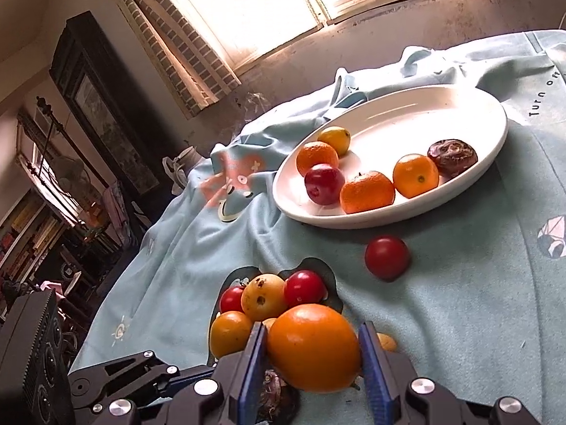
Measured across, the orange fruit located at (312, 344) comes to 3.5 cm.
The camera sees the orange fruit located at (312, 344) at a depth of 10.4 cm.
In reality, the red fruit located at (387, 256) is 3.0 cm wide.
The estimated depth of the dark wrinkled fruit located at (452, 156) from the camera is 21.0 cm.
